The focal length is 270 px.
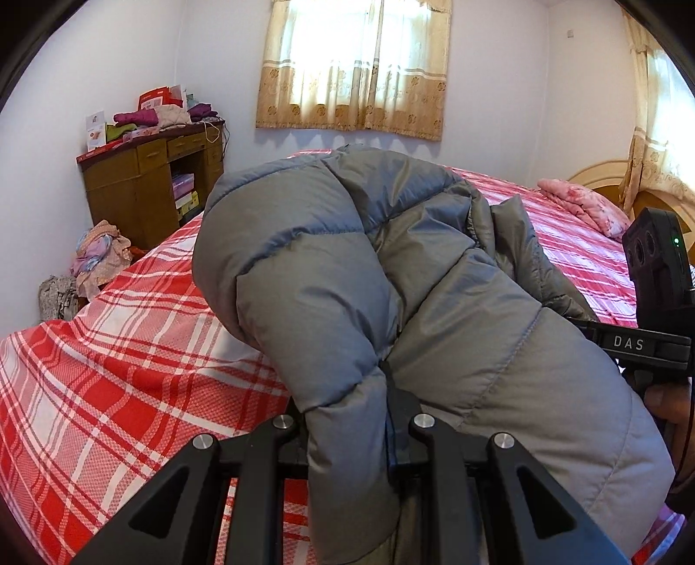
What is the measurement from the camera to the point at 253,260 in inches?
3.69

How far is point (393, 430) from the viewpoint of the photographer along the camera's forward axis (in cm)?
8.1

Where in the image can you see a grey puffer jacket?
(391, 270)

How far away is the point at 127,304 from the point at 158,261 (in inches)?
3.35

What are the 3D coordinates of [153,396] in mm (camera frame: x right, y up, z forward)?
(-140, -71, 148)

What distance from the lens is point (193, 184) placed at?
1.551 m

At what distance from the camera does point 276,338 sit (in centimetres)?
8.7

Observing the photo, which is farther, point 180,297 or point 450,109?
point 450,109

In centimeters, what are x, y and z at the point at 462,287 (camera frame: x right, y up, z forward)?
(5.9, 0.5, 13.4)

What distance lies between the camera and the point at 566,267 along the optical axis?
41.7 centimetres

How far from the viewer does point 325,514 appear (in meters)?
0.068

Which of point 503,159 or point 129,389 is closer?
point 129,389

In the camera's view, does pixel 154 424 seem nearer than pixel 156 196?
Yes

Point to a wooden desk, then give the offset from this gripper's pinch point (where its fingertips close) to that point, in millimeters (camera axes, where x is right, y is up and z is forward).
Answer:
[148,187], offset (-1050, 605, 910)

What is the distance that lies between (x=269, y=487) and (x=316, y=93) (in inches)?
87.01

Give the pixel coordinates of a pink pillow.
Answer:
(582, 209)

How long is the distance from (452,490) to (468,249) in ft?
0.434

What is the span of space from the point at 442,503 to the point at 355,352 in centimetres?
5.5

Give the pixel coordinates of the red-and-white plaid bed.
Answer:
[109, 370]

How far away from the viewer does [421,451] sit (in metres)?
0.072

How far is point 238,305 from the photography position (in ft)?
0.316
